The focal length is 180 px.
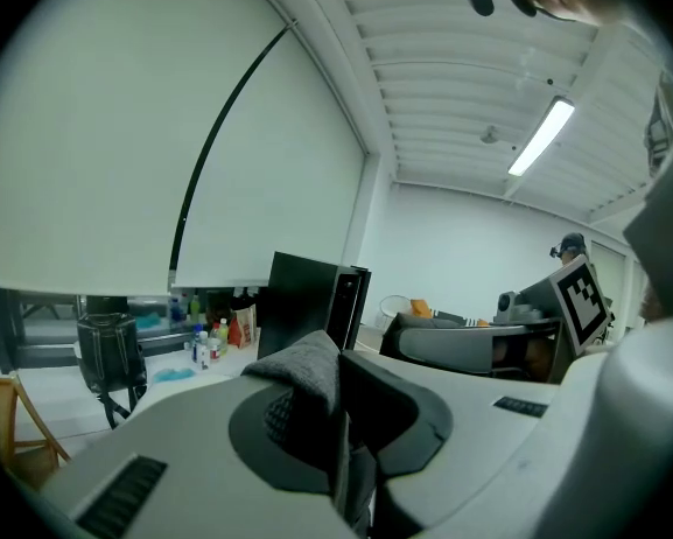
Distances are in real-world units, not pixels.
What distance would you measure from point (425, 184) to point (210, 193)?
304.7 centimetres

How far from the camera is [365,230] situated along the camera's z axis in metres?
2.096

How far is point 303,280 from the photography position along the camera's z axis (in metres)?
0.762

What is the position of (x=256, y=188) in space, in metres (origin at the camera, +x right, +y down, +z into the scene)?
(-0.457, -0.457, 0.889)

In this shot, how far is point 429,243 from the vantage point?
2.687m

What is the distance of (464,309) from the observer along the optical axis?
2.453m

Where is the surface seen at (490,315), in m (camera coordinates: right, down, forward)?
(2.498, 0.774, 2.284)

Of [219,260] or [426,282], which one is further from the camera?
[426,282]

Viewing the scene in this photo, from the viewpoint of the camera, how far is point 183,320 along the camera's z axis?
3.130ft

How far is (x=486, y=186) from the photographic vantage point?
217.8cm

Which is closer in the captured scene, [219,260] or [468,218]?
[219,260]

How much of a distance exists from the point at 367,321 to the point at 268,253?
92.77 inches

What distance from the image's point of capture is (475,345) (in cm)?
9.9

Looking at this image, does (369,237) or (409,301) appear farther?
(409,301)

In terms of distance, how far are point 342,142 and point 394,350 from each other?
75.86 inches

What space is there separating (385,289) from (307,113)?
2634 millimetres

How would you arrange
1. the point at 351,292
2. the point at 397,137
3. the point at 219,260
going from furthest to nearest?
1. the point at 397,137
2. the point at 351,292
3. the point at 219,260

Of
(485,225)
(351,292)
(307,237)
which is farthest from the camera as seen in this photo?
(485,225)

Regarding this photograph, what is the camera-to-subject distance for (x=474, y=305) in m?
2.401

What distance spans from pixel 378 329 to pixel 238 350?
1.360 m

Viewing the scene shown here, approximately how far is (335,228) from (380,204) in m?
1.065

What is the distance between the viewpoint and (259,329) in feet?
3.888

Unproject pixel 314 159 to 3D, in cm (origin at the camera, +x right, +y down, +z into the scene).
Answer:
(-17.8, -87.5, 124.7)
